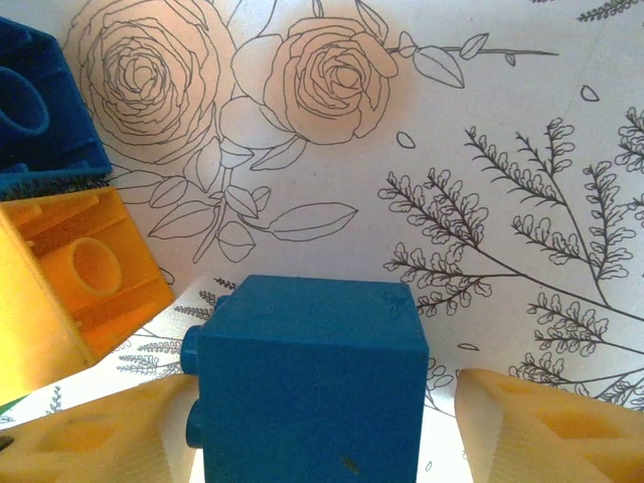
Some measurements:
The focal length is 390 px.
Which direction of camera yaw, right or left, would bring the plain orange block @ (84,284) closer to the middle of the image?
left
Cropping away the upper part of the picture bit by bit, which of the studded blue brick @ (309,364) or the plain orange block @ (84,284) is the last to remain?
the studded blue brick
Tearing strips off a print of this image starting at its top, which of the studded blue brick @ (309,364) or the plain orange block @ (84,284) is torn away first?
the plain orange block
